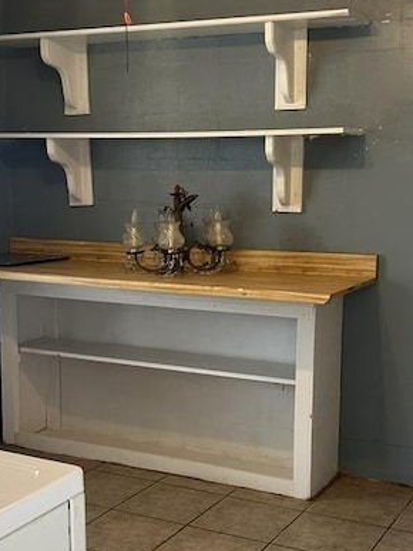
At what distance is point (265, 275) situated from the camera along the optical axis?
343 centimetres

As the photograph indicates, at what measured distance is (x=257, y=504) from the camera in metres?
3.23

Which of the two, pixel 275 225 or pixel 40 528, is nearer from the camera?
pixel 40 528

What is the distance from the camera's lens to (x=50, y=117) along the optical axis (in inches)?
160

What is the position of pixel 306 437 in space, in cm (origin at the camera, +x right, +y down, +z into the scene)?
(39, 63, 322)

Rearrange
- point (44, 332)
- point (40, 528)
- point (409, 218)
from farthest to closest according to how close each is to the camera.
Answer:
point (44, 332)
point (409, 218)
point (40, 528)

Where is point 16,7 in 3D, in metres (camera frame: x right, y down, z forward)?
(-0.90, -1.26, 4.07)

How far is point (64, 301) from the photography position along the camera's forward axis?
13.3 feet

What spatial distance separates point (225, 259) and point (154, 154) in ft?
2.07

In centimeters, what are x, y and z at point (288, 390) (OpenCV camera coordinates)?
(35, 49, 352)

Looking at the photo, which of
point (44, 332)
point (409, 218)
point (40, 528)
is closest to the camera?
point (40, 528)

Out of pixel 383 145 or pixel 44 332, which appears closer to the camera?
pixel 383 145

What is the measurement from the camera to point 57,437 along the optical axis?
3.84m

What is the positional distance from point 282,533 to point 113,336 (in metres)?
1.37

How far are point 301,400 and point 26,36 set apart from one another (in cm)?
194

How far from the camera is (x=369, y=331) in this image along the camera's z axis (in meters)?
3.42

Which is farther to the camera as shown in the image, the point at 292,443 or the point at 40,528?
the point at 292,443

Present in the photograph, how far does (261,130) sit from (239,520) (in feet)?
5.13

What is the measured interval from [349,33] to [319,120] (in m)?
0.35

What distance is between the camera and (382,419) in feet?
11.3

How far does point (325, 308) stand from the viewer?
10.5ft

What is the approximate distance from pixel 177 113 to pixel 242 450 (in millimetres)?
1507

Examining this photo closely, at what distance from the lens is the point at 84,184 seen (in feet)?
13.0
